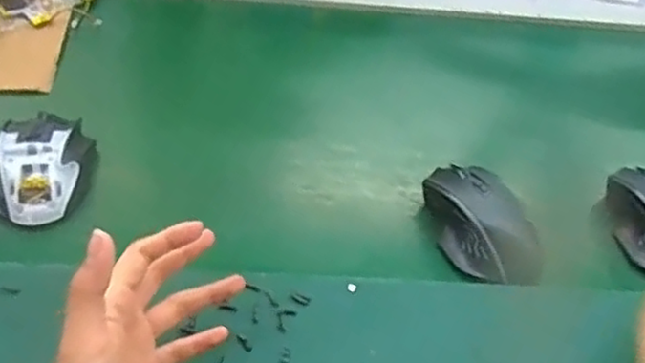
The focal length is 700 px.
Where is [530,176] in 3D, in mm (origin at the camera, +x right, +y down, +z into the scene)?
(273, -7, 916)

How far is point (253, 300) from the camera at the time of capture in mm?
487

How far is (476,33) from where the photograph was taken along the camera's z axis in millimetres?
878

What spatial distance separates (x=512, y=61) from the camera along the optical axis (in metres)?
0.883

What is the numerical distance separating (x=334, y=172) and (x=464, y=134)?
17.7cm

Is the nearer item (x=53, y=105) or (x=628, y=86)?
(x=53, y=105)

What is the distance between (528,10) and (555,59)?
90mm

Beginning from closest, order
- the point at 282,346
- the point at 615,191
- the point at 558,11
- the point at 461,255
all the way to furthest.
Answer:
the point at 282,346 < the point at 461,255 < the point at 615,191 < the point at 558,11

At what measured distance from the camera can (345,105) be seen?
2.960 feet

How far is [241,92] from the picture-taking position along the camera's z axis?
33.89 inches

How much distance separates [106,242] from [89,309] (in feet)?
0.109

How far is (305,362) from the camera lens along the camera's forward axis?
0.453 metres

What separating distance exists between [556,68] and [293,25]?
33.2 centimetres

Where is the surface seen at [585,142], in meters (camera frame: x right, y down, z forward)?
(0.336, -0.049, 0.894)

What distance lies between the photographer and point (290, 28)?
2.805ft

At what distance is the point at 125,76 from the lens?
776mm

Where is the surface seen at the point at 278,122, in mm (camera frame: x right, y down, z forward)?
(-56, -74, 890)

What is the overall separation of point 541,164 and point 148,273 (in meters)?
0.640

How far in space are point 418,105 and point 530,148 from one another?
0.157 metres

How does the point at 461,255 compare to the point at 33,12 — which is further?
the point at 33,12

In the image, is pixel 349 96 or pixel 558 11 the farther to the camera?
pixel 349 96

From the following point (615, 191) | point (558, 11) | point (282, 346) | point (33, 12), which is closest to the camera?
point (282, 346)

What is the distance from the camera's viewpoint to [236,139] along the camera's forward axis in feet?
2.877
